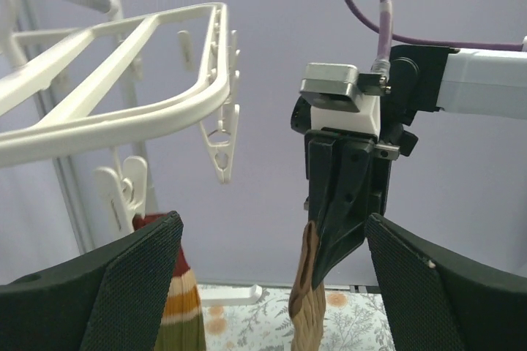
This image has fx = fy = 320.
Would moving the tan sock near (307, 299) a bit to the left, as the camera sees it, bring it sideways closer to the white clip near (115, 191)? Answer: yes
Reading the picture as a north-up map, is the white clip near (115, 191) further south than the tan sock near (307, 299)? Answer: no
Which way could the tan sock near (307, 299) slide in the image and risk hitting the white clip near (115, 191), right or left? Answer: left
